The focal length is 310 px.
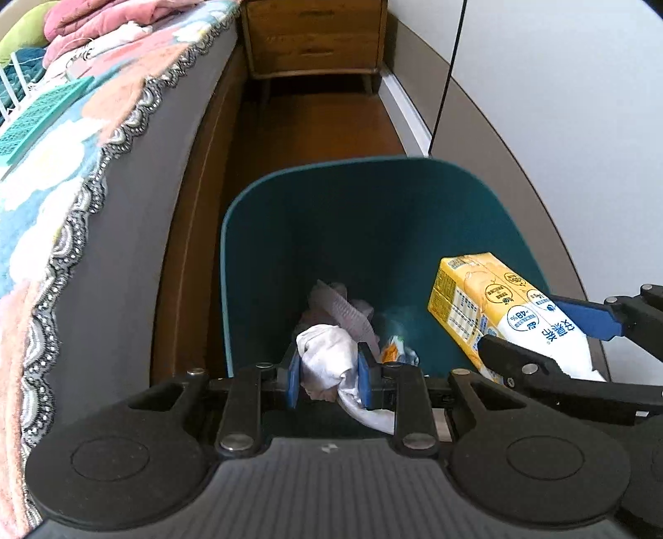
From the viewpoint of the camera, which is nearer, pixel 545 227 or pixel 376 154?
pixel 545 227

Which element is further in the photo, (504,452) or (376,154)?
(376,154)

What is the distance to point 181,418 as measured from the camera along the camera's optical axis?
6.5 cm

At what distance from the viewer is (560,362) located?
108 mm

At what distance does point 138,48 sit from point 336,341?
0.641 meters

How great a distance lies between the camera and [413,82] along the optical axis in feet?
2.640

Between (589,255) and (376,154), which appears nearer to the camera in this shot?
(589,255)

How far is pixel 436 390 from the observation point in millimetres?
89

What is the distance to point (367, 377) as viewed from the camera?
105 millimetres

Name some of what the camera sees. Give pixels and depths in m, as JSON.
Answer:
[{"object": "bed", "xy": [137, 174], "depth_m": 0.301}]

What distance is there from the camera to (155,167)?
13.73 inches

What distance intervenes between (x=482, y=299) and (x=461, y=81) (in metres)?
0.582

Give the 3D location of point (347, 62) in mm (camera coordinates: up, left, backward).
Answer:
(749, -56, -909)

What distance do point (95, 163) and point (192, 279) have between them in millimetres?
222

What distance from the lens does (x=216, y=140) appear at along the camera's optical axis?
570 millimetres

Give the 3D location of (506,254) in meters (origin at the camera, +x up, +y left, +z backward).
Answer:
(0.018, -0.143, -0.228)

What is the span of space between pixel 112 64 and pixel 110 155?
0.317m

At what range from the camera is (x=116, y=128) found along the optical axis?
10.23 inches
